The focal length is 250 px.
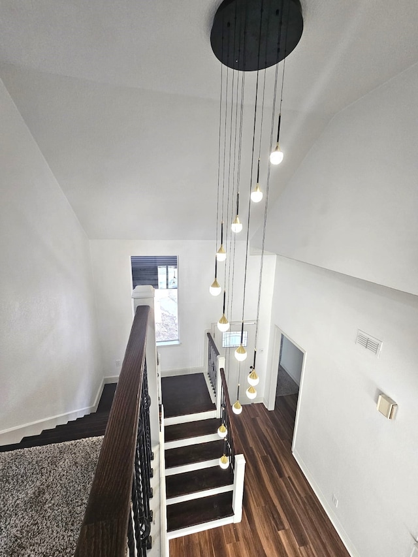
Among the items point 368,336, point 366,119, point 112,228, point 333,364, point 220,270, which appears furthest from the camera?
point 220,270

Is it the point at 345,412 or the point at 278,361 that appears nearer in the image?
the point at 345,412

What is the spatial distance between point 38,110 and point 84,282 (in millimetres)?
2547

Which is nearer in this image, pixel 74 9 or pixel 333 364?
pixel 74 9

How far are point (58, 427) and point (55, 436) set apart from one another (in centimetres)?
64

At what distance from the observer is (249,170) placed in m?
3.33

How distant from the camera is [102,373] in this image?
5.18 metres

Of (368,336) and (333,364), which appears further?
(333,364)

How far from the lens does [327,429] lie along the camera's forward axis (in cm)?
374

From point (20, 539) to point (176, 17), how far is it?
277 cm

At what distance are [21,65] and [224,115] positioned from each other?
1677mm

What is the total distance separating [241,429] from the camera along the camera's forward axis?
5.12 meters

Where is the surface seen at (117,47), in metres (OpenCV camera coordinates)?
(-0.63, -1.59, 1.74)

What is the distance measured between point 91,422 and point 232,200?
3.27 meters

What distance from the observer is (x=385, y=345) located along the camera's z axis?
111 inches

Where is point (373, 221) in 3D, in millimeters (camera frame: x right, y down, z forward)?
(1502, -525, 2320)

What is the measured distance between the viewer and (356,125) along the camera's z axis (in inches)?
93.7

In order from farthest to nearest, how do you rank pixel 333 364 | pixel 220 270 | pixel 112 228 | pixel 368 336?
1. pixel 220 270
2. pixel 112 228
3. pixel 333 364
4. pixel 368 336

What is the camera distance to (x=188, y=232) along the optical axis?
15.6 ft

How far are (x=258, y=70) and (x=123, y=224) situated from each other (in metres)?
3.09

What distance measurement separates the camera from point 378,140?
86.0 inches

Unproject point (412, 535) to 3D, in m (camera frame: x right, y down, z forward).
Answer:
(1.99, 2.52, 2.49)

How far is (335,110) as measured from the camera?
8.35 ft
